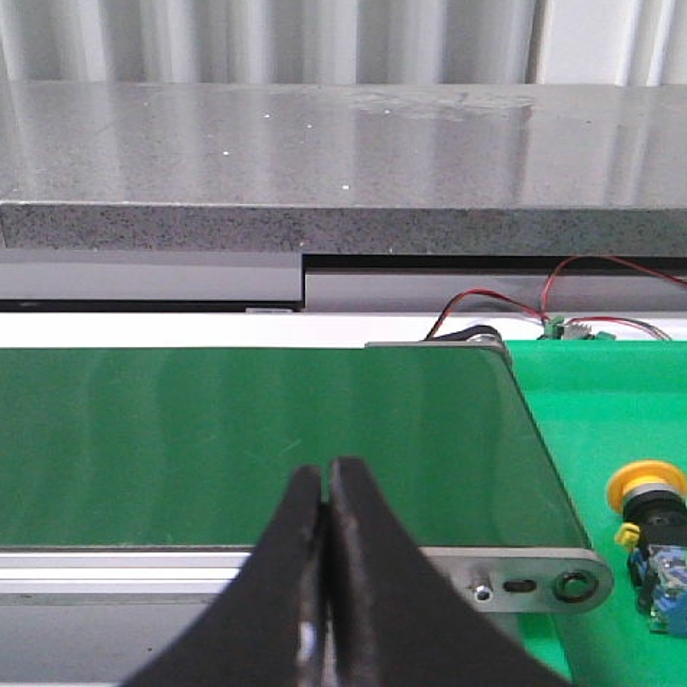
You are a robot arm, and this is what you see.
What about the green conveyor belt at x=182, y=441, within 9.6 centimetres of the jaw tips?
no
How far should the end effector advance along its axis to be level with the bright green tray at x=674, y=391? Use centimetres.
about 32.8 centimetres
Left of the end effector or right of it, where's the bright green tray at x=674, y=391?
right
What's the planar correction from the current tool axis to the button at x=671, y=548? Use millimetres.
146 millimetres right, then 128 millimetres down
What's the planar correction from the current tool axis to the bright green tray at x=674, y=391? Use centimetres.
22.6 centimetres right, then 13.5 centimetres down
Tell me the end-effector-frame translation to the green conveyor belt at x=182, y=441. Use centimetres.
6.5 centimetres left, then 8.9 centimetres down, then 17.9 centimetres forward
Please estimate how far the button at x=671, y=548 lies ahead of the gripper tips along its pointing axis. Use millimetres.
about 158 millimetres
